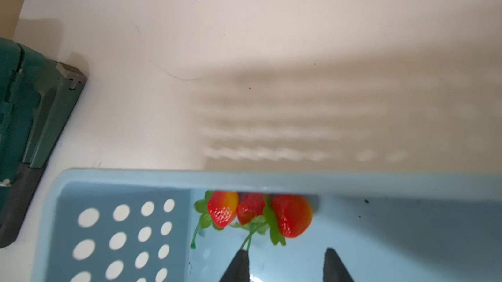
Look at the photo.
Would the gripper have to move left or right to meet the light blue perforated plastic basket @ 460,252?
right

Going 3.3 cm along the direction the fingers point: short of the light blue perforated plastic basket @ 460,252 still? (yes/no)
no

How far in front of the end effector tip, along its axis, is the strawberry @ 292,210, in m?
0.036

